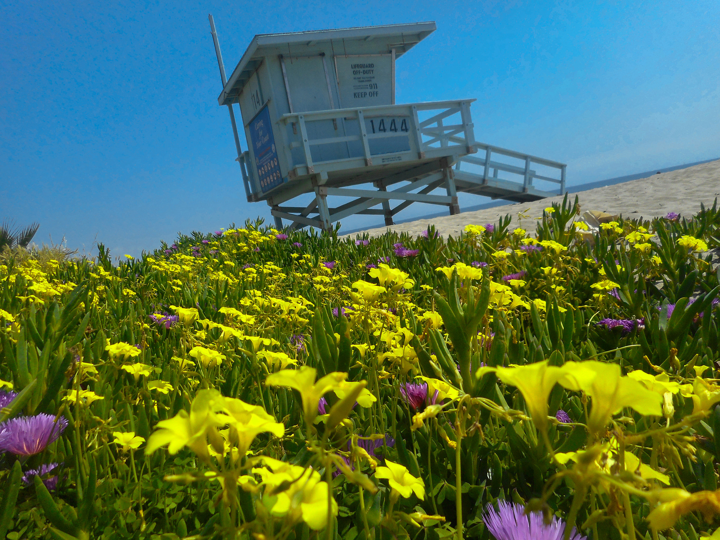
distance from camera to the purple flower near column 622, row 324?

455 mm.

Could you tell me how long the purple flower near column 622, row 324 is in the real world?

45 mm.

